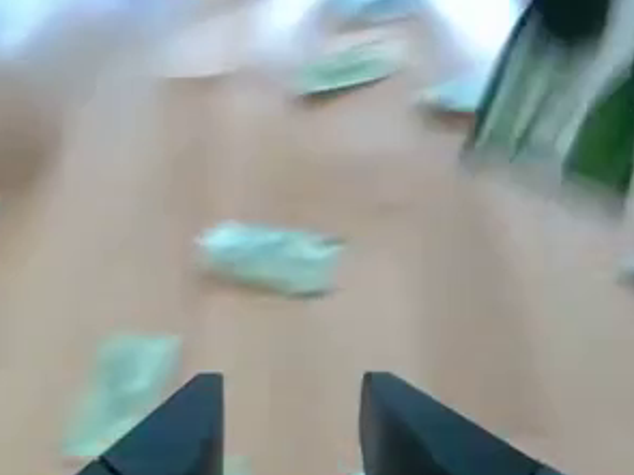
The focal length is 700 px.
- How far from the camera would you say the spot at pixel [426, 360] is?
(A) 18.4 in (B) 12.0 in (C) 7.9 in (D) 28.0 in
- (B)
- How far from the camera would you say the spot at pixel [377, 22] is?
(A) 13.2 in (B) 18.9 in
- (B)
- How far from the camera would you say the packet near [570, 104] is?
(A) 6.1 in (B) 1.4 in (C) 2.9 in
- (A)
